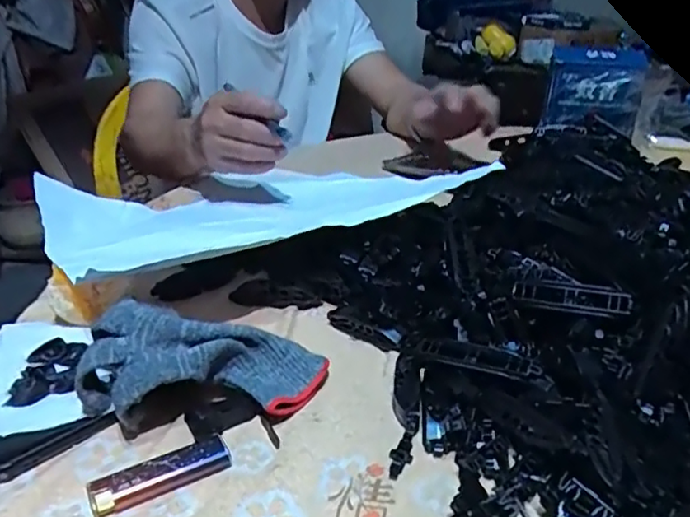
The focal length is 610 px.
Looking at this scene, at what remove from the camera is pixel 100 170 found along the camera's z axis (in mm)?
1578

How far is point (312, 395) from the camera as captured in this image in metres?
0.421

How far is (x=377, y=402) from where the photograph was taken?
420 millimetres

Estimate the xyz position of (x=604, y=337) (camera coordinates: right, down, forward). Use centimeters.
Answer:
(17.1, 5.2, 40.1)

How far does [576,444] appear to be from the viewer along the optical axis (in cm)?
33.4

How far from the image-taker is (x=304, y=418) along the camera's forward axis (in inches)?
15.85

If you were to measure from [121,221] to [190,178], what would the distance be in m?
0.186

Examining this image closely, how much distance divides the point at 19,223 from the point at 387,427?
8.773 feet

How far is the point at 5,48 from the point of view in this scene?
2.114 meters

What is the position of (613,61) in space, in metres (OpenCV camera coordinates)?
(0.410, -0.301, 0.930)

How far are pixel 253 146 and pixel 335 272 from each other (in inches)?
7.92

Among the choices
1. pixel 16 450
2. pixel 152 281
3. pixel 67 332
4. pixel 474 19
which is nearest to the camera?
pixel 16 450

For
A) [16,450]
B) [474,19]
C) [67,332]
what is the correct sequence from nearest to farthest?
[16,450]
[67,332]
[474,19]

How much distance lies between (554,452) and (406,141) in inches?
28.97

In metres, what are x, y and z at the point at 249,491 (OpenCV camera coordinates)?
(-0.055, 0.133, 0.345)

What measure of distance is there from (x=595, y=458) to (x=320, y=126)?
0.949 metres

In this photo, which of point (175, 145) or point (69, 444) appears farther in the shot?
point (175, 145)

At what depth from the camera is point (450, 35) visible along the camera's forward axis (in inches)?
98.47

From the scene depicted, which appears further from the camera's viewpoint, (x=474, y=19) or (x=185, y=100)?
(x=474, y=19)

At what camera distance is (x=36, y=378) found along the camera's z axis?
40.8 centimetres

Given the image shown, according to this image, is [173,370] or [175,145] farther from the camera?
[175,145]

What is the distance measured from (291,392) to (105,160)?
1.362 m

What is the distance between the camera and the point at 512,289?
421 millimetres
